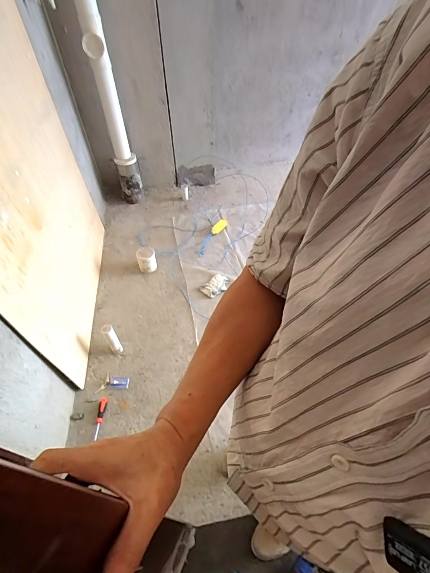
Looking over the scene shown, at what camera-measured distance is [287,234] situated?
0.274 metres

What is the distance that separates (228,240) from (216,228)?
5.16 inches

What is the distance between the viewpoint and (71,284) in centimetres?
155.3

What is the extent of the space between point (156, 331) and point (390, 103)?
1502mm

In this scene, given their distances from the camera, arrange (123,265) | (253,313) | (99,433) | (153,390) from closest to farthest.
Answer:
(253,313), (99,433), (153,390), (123,265)

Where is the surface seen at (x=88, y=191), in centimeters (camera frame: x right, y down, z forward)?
(-80.1, -60.5, 184.2)

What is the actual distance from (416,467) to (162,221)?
2132 mm

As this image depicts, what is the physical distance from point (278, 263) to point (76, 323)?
1.482 metres

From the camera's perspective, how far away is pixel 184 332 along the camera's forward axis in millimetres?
1561

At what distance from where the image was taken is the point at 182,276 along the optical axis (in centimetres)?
178.8

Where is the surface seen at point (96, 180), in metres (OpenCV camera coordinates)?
(-0.839, -0.751, 2.061)

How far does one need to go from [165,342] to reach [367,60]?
144.8 centimetres

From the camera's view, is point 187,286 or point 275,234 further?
point 187,286

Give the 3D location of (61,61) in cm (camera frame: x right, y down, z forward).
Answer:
(-71.3, -104.1, 134.6)

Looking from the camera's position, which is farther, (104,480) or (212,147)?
(212,147)

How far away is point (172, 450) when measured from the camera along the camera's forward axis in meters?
0.275

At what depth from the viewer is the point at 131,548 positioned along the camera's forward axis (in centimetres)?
21.1

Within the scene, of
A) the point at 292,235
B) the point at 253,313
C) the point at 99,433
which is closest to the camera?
the point at 292,235

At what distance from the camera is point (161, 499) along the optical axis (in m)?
0.238

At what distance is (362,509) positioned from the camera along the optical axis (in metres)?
0.216

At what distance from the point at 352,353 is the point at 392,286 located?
0.056 m

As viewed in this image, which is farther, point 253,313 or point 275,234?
point 253,313

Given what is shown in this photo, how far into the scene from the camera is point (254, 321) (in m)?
0.338
